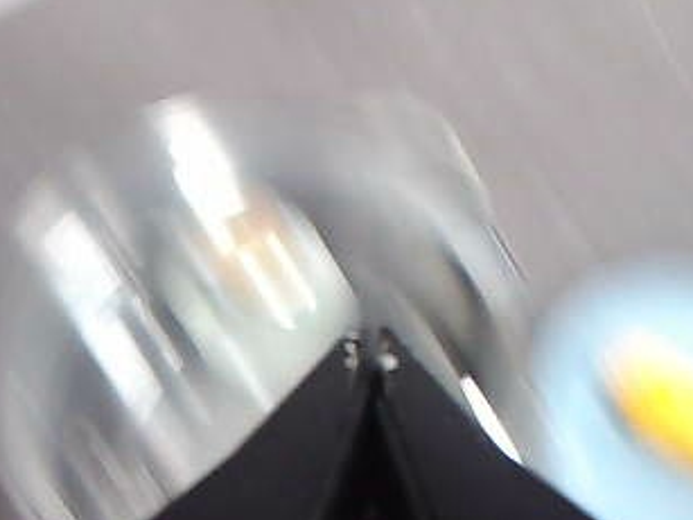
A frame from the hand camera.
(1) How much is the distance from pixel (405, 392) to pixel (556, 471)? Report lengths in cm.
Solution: 46.3 cm.
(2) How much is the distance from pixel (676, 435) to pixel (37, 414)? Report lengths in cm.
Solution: 32.8 cm.
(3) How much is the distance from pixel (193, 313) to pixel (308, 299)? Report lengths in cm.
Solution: 5.0 cm.
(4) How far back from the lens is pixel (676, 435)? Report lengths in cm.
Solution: 56.0 cm.
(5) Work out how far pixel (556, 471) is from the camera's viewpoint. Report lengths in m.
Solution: 0.552 m.
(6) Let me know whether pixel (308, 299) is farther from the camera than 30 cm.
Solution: Yes.
